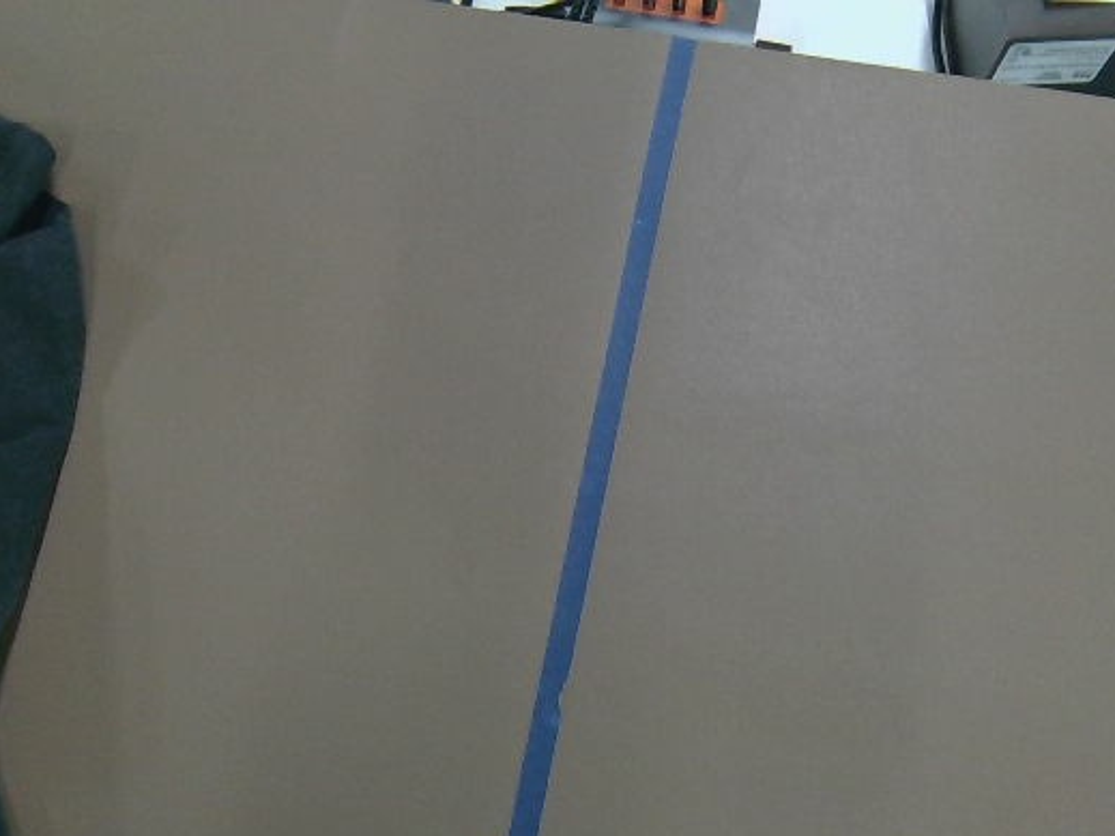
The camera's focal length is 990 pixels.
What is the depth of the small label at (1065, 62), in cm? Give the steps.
True size ≈ 5.0 cm
Opposite edges: (999, 65), (1106, 61)
Size in pixels = sqrt((1106 - 999)^2 + (65 - 61)^2) = 107 px
Depth = focal length * true size / size in pixels = 990 * 5.0 / 107 = 46.3 cm
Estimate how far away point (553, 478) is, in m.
0.36
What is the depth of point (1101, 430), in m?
0.37
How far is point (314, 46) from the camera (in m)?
0.41
